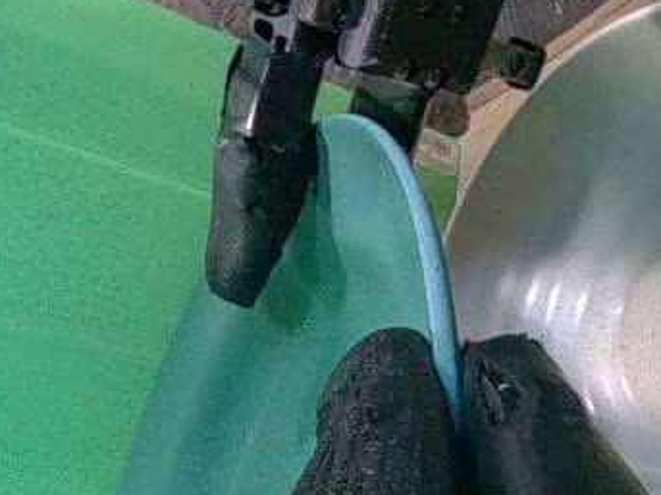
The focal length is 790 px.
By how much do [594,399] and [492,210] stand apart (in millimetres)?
74

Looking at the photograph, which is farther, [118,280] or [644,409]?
[118,280]

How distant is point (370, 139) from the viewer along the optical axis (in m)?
0.150

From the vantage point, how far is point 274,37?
0.167m

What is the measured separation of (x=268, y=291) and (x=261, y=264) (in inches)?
0.90

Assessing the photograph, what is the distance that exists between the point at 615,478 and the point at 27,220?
31.3cm

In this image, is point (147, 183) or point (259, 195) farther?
point (147, 183)

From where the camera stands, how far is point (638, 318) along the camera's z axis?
258 millimetres

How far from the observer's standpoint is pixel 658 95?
9.09 inches

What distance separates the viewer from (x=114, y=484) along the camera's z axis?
0.313 metres

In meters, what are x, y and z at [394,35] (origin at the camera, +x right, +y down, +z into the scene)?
(0.012, -0.041, 0.153)

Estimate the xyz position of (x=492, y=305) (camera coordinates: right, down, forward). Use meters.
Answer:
(0.059, 0.021, 0.279)

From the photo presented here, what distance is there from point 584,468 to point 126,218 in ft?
1.013

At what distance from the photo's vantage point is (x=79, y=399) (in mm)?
321

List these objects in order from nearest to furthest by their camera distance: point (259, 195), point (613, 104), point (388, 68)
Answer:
point (388, 68)
point (259, 195)
point (613, 104)

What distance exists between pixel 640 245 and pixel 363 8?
0.499ft

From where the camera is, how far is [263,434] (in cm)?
21.1

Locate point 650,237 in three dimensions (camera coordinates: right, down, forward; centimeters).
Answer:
(10.7, -0.3, 25.5)

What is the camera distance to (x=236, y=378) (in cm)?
22.8

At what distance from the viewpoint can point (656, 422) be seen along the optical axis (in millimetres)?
239

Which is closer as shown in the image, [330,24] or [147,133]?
[330,24]

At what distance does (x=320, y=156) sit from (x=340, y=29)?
0.110ft

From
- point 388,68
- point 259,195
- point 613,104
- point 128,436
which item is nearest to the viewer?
point 388,68
